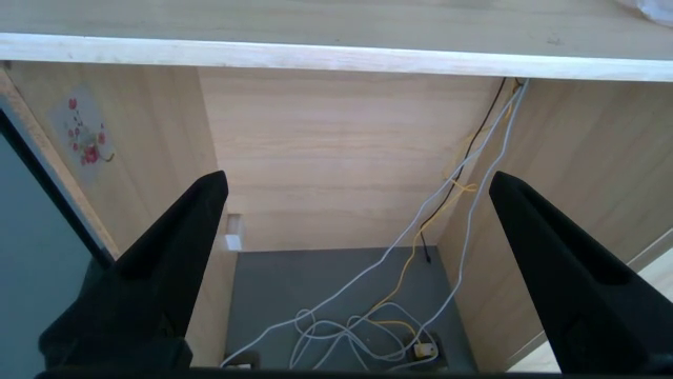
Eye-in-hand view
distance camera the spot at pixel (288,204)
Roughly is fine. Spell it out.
One hundred four centimetres.
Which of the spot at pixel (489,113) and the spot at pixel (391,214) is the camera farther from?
The spot at pixel (391,214).
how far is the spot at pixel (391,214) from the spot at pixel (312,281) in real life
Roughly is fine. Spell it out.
Thirty-four centimetres.
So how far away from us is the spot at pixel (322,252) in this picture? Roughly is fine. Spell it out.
One hundred twenty-two centimetres.
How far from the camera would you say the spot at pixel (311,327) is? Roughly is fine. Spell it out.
One hundred six centimetres.
